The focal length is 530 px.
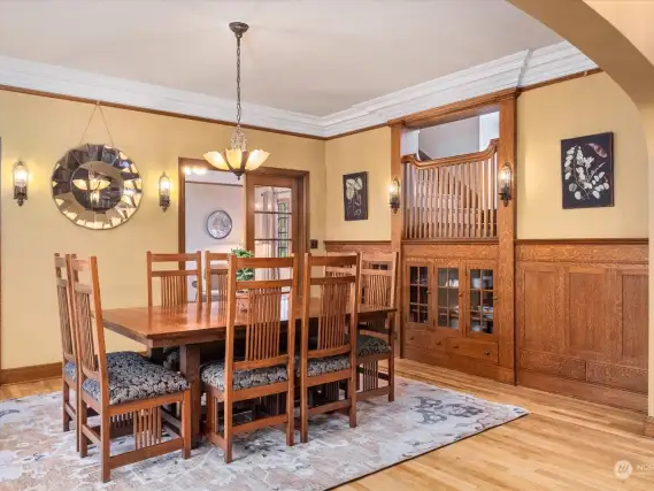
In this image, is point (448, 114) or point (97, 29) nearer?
point (97, 29)

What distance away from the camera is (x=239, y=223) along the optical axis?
9319 mm

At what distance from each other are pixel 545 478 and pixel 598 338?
5.34 feet

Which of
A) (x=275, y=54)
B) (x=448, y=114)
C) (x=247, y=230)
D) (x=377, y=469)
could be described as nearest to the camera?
(x=377, y=469)

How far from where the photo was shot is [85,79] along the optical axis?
470 cm

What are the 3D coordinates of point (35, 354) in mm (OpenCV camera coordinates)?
(-2489, 932, 4567)

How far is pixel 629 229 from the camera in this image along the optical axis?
3.74 meters

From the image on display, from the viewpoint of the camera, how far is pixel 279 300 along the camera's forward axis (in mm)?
2900

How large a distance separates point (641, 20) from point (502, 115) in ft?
6.51

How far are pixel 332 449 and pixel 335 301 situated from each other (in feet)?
2.74

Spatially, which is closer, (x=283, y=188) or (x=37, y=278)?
(x=37, y=278)

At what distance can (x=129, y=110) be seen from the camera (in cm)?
504

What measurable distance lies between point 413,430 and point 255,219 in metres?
3.41

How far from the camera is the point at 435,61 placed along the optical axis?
4.34m

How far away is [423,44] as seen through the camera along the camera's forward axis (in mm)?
3946

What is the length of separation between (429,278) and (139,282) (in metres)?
2.78

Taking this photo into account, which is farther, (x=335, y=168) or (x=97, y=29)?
(x=335, y=168)

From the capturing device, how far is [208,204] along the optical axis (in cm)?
890

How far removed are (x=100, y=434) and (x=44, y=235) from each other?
2.51m

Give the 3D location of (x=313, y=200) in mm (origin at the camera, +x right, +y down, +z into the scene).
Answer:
(-165, -540, 6387)

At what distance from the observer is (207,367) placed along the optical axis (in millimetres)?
3029

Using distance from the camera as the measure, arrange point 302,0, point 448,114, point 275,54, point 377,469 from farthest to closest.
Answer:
1. point 448,114
2. point 275,54
3. point 302,0
4. point 377,469

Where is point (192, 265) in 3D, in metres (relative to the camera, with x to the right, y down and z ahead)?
(-1.56, 0.23, 6.17)
